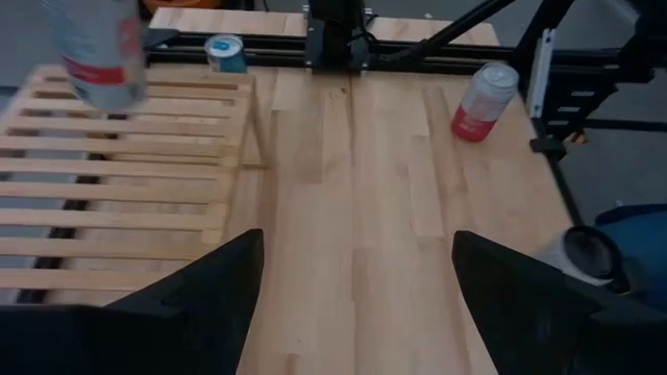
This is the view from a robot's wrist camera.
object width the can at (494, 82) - 64 millimetres
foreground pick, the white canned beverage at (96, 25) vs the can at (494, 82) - the white canned beverage
